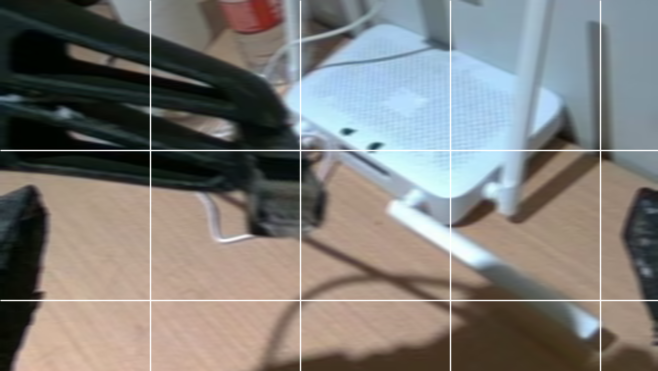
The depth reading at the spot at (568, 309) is 471 mm.
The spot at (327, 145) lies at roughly 617 mm from the camera.
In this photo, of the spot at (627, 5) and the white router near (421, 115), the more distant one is the white router near (421, 115).
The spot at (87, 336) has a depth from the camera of 570 mm.
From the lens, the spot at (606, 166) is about 539 mm away.
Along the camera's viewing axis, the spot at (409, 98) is 591 mm out.
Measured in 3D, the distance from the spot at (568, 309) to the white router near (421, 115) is 179 mm.
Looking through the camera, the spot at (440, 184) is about 529 mm away.
